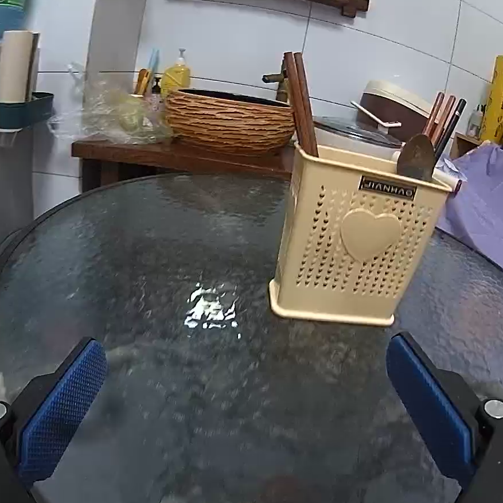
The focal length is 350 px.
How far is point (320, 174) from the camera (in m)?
0.270
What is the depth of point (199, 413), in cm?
21.9
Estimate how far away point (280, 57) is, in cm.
113.2
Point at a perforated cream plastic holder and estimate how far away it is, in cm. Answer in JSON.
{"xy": [357, 226], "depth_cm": 28.9}
